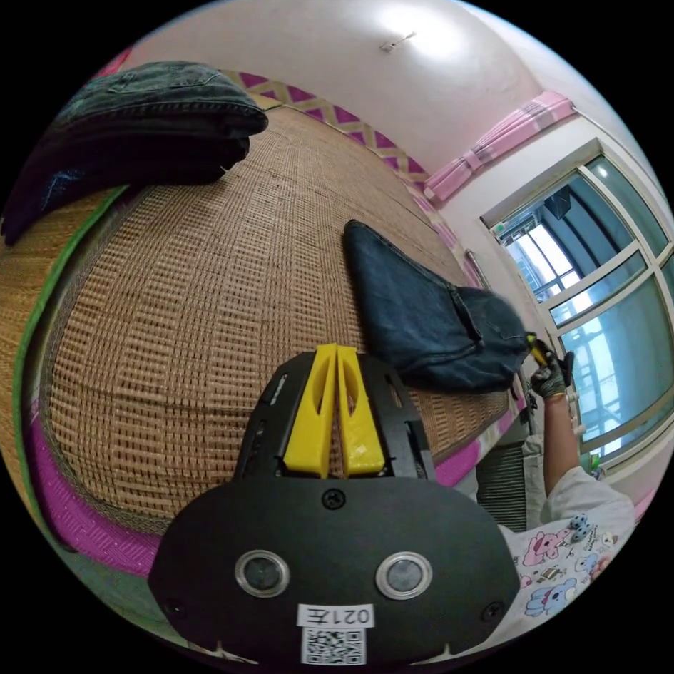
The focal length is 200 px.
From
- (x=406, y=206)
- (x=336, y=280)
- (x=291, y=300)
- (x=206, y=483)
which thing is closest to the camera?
(x=206, y=483)

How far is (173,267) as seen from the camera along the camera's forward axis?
136 millimetres

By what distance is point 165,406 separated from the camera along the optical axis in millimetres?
98

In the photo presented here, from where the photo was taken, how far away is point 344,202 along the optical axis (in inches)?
14.62

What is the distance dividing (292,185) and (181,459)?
0.398 m

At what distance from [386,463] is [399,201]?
904 mm

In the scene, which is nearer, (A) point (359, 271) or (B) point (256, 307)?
(B) point (256, 307)

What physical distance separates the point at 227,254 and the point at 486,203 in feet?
6.458

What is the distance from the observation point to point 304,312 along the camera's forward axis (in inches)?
7.86

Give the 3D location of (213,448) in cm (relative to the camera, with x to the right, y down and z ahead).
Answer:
(-8.2, 7.3, 10.7)

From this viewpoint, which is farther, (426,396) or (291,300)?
(426,396)

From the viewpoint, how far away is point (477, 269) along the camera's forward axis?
1188 mm

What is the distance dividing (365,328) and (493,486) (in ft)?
4.721

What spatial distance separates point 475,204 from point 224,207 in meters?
1.956

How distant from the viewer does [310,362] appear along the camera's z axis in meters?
0.106

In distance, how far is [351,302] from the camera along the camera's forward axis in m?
0.247

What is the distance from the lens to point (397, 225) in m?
0.496

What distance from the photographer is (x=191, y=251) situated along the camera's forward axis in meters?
0.151

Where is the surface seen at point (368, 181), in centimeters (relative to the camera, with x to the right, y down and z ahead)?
(10.8, -55.0, 58.6)

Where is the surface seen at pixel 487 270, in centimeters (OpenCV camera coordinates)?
(109.9, -49.7, 118.8)

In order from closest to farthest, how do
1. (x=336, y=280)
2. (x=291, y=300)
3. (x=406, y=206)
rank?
(x=291, y=300) < (x=336, y=280) < (x=406, y=206)

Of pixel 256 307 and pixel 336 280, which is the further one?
pixel 336 280

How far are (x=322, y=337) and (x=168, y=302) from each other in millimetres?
143
